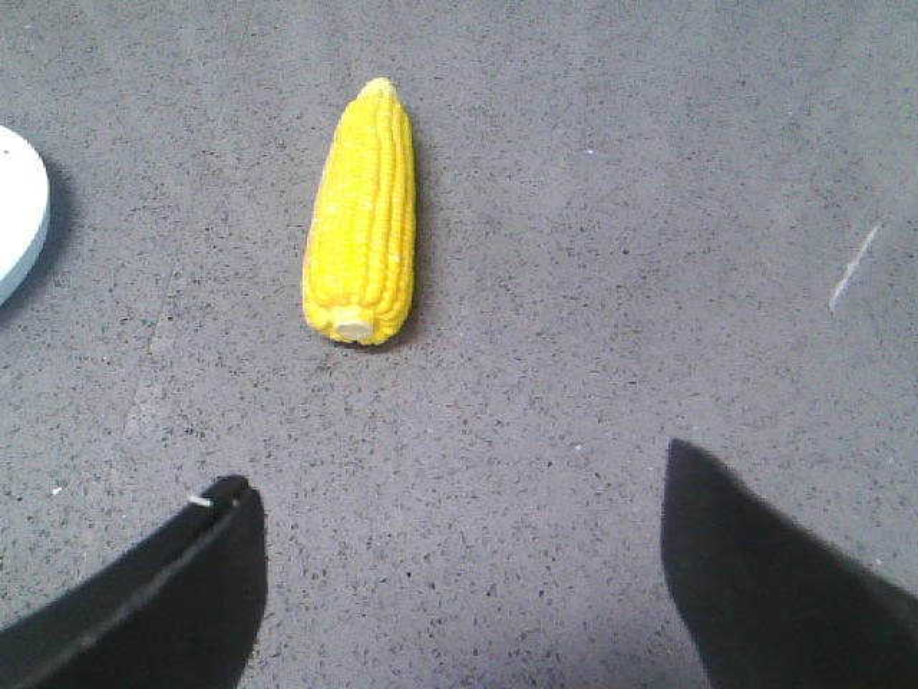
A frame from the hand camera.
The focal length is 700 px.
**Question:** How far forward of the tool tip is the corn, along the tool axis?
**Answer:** Counting only the direction the gripper points, the corn is ahead of the jaw tips by 208 millimeters.

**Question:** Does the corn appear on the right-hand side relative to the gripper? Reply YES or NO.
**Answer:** NO

